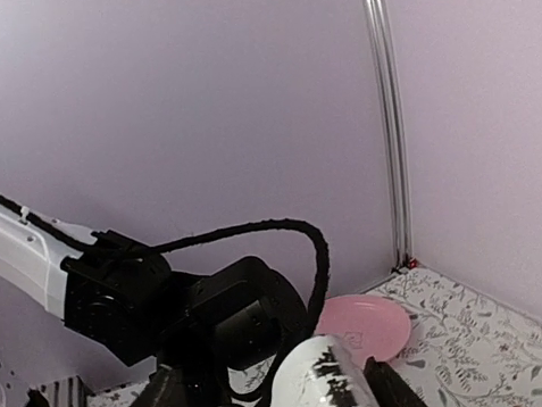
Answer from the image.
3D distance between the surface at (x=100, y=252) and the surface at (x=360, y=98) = 23.9 inches.
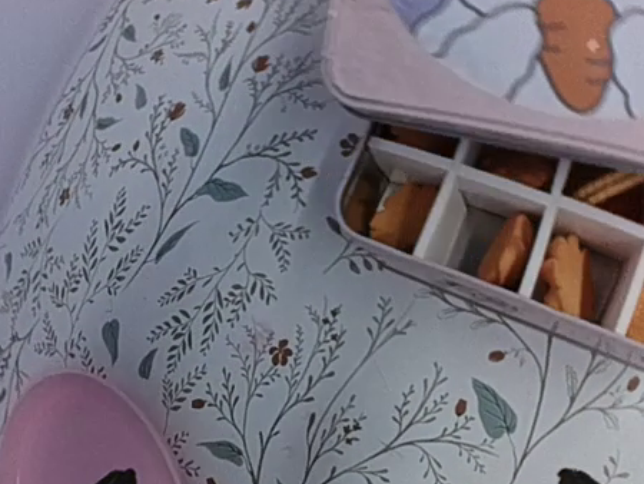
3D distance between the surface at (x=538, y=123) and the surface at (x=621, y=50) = 1.7 inches.
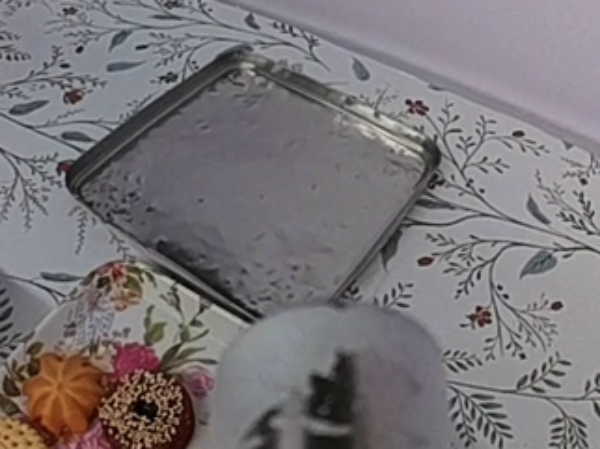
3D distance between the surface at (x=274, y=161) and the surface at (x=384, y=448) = 13.7 inches.
